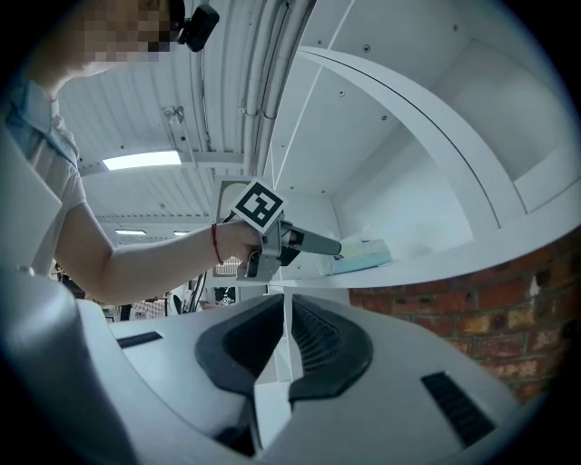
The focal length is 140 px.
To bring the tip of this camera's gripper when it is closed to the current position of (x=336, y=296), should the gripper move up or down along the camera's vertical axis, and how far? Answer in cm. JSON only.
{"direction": "down", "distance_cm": 16.5}

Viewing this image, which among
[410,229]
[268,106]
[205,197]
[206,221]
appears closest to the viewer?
[410,229]

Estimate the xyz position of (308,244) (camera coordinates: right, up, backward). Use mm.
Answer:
(31, -26, -230)

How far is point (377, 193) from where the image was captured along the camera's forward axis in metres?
0.342

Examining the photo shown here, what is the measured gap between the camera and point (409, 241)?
255 millimetres

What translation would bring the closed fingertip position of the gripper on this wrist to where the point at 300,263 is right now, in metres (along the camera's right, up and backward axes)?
(0.041, -0.053, -0.305)

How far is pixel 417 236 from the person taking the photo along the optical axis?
0.238 metres

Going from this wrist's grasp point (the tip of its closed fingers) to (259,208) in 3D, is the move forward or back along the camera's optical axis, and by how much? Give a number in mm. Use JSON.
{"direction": "forward", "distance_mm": 87}

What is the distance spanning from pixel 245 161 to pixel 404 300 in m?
1.700

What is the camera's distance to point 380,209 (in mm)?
334

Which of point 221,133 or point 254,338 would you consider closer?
point 254,338

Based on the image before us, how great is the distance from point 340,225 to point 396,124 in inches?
14.41

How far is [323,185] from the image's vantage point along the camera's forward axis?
1.566 ft

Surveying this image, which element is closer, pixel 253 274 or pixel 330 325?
pixel 330 325

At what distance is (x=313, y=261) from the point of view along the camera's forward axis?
427 millimetres

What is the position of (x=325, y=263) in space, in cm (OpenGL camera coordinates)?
(6.8, -6.6, -25.2)

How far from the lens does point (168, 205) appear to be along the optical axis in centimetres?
247.1

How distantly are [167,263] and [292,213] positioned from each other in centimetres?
38.1

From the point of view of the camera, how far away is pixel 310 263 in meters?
0.420

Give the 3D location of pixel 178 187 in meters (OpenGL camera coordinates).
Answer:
(-2.039, 0.763, -2.061)

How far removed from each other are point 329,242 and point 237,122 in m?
1.778

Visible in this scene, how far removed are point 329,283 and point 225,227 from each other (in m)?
0.165

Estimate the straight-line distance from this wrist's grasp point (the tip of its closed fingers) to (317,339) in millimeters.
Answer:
46

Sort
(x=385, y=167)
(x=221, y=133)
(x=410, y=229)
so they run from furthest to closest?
(x=221, y=133) → (x=385, y=167) → (x=410, y=229)

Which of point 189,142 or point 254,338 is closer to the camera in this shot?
point 254,338

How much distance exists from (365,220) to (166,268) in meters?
0.476

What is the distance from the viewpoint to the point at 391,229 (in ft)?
0.992
